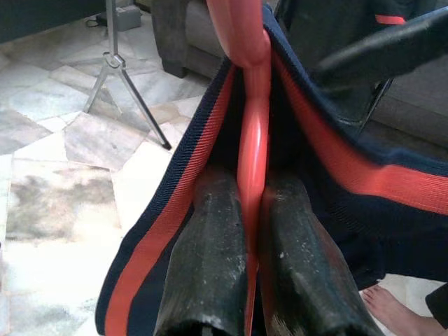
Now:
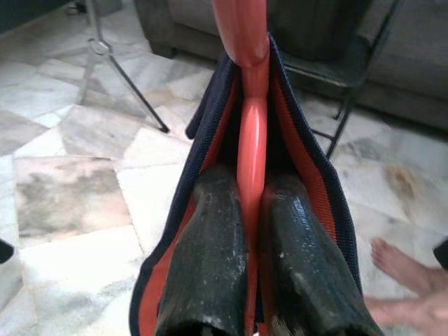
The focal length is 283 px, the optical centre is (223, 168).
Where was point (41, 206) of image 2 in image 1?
[33, 210]
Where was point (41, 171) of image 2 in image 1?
[38, 175]
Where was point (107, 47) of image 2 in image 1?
[121, 61]
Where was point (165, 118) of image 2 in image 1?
[169, 135]
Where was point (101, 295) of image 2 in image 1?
[80, 309]
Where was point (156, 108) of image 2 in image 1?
[161, 125]
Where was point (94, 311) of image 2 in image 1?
[71, 326]
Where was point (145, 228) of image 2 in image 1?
hidden
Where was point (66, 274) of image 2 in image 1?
[48, 283]
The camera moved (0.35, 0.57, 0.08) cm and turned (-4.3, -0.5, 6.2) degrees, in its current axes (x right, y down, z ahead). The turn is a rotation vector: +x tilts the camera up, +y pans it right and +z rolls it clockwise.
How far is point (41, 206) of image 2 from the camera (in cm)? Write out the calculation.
Match in image 1: (33, 210)
Lens distortion: small
With the camera's turn undone = (33, 210) rotated by (4.3, 0.5, -6.2) degrees = (43, 208)
Disparity in x = 43 − 41 = 2 px, too small to triangulate
Depth ≈ 82.1 cm
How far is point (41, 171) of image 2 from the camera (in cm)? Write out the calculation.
Match in image 1: (38, 175)
Lens distortion: small
With the camera's turn undone = (38, 175) rotated by (4.3, 0.5, -6.2) degrees = (42, 173)
Disparity in y = 173 − 171 = 2 px, too small to triangulate
Depth ≈ 89.8 cm
